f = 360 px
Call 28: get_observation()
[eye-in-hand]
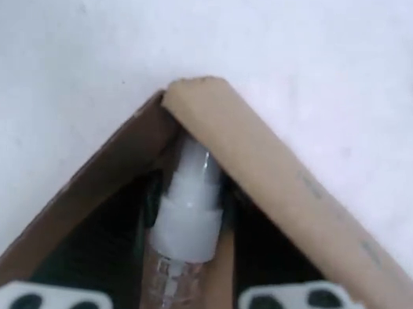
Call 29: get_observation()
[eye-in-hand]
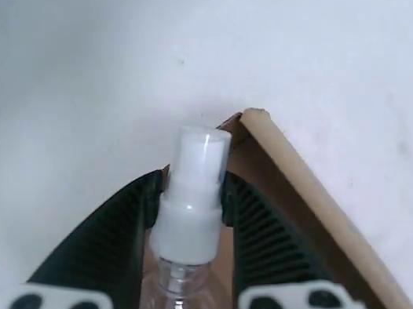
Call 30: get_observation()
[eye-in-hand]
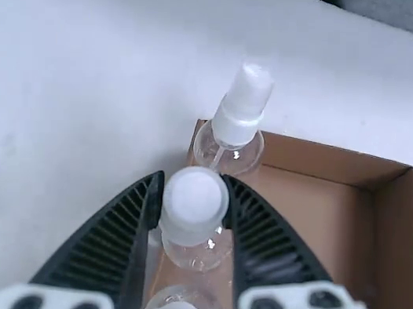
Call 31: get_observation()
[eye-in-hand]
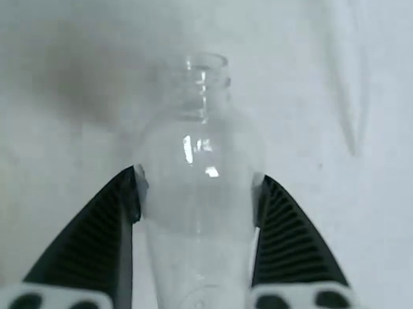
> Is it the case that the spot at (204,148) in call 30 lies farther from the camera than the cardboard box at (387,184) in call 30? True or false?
false
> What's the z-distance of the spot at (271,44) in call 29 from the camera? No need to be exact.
0.18 m
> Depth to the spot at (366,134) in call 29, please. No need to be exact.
0.17 m
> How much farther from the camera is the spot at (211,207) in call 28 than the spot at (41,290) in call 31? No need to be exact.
0.05 m
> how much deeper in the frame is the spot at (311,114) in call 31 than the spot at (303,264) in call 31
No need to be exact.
0.04 m
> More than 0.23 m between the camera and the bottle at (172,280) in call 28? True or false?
false
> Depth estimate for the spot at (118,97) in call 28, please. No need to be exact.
0.14 m
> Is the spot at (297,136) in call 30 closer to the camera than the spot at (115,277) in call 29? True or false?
false
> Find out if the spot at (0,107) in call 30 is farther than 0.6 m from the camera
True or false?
false
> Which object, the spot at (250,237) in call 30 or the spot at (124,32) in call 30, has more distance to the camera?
the spot at (124,32) in call 30
